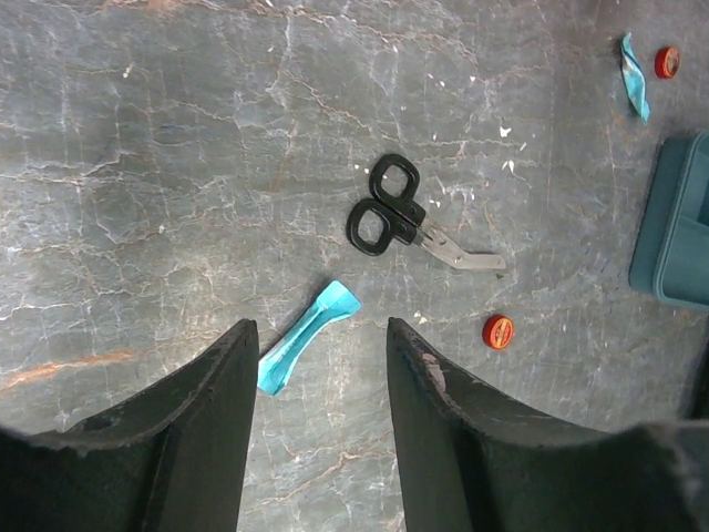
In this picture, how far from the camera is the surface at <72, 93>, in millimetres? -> I'd say 197 mm.
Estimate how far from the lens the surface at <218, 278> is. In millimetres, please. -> The depth is 247 mm.
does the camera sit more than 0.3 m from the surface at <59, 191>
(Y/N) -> N
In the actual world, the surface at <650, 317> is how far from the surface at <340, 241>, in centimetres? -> About 38.1 cm apart.
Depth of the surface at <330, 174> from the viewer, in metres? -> 0.272 m, roughly.
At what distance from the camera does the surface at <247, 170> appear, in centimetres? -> It's about 24.5 cm away.
